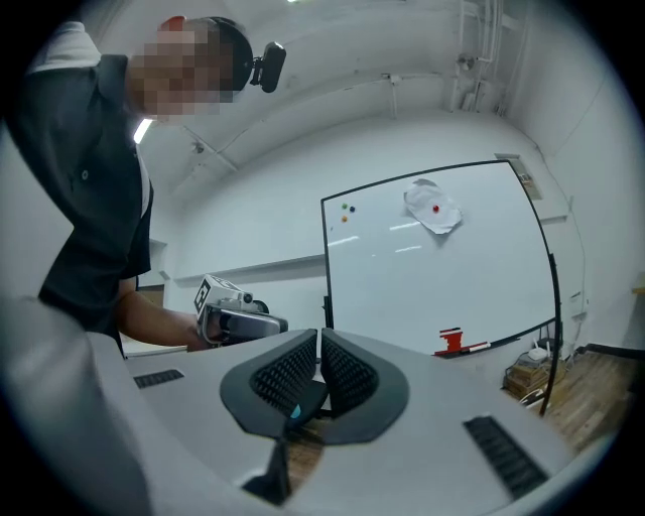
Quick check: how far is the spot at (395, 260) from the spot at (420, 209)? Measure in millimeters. 282 millimeters
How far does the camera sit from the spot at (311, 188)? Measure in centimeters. 147.3 centimeters
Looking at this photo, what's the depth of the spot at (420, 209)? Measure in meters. 0.640 meters
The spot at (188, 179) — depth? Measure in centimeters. 194.9 centimeters
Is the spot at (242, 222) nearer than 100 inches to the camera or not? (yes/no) yes
